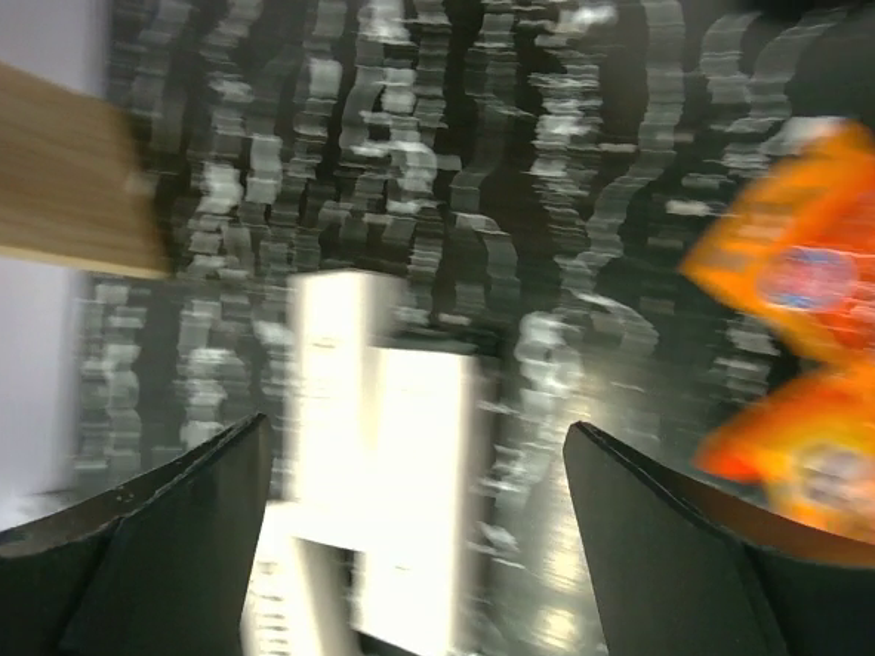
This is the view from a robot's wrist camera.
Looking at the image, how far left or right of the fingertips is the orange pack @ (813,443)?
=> 148 mm right
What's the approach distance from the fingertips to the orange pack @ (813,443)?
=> 32 mm
